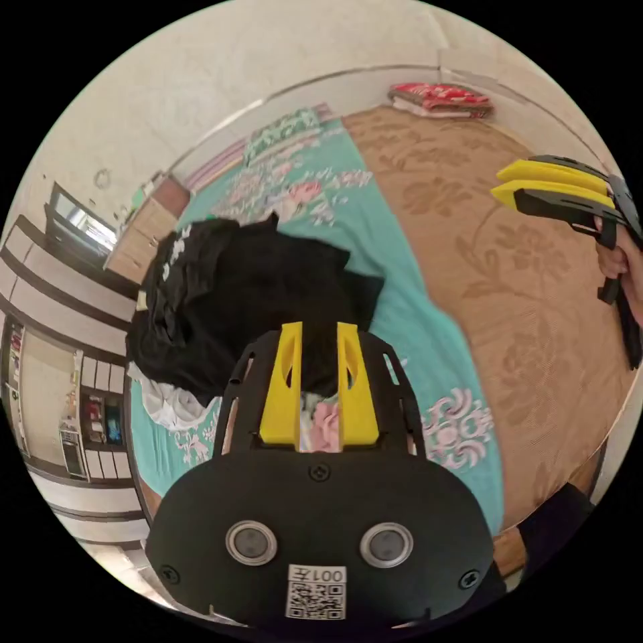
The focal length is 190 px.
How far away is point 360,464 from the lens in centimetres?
4.9

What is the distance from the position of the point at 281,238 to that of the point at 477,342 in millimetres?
481

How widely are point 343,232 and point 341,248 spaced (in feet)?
0.227

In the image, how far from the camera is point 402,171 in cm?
46.8

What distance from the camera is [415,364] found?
301 mm

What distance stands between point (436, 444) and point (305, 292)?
0.347 meters

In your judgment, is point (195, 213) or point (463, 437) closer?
point (463, 437)

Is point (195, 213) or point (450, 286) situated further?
point (195, 213)

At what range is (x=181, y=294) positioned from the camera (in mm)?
381

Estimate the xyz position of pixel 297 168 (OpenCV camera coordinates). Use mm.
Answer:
(-129, -728, 676)

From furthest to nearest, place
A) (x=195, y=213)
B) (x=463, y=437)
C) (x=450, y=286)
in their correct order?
1. (x=195, y=213)
2. (x=450, y=286)
3. (x=463, y=437)

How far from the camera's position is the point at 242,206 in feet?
2.342

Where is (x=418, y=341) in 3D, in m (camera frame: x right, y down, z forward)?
(0.166, 0.024, 0.311)

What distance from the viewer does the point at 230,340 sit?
37.0 cm

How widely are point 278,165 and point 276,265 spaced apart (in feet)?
2.839

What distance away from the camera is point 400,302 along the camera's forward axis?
13.55 inches

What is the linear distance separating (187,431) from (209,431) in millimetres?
135

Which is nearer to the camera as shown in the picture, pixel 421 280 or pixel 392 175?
pixel 421 280

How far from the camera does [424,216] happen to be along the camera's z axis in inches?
15.24

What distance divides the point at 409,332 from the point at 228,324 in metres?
0.368

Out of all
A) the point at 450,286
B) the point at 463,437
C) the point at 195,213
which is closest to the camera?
the point at 463,437

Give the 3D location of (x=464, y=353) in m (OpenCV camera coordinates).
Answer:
(0.239, 0.045, 0.270)

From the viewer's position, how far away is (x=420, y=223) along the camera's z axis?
383 mm
